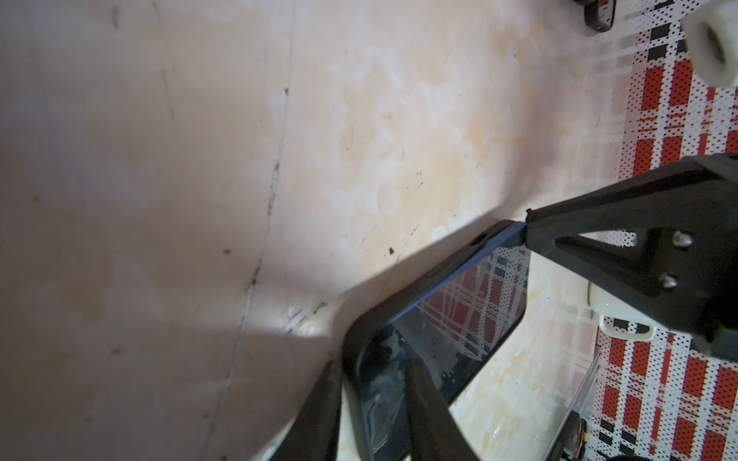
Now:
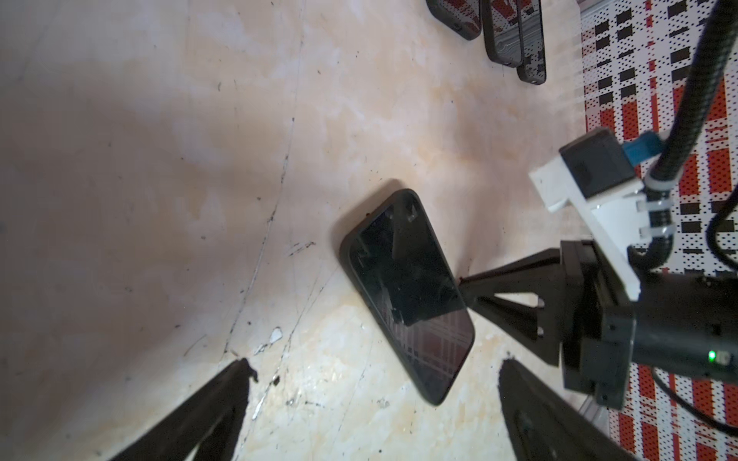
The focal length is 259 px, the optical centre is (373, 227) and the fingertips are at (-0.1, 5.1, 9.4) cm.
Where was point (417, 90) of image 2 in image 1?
[475, 37]
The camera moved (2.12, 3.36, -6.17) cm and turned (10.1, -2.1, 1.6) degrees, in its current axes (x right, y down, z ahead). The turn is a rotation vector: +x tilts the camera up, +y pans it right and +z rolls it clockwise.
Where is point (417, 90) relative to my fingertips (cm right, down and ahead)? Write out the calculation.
In image 1: (475, 37)
Lens distortion: small
Without the rotation = (475, 37) rotated by (-10.1, 2.1, -1.6) degrees = (471, 95)
Parallax in x = 471 − 417 = 54 px
Pixels from centre = 471 − 373 = 98 px
Depth = (focal length × move right − pixels from centre × move ahead) ÷ parallax = (259 × 2.12 − 98 × (-6.17)) ÷ 54 = (549.08 − (-604.66)) ÷ 54 = 1153.74 ÷ 54 = 21.4 cm
Right of the camera ≈ 3.6 cm
Down from the camera ≈ -10.5 cm
From the fingertips = (right, down, depth) − fingertips = (3.6, -10.5, 21.4) − (-0.1, 5.1, 9.4) = (3.7, -15.6, 12.0) cm
If I closed now, would that point be between the fingertips? no
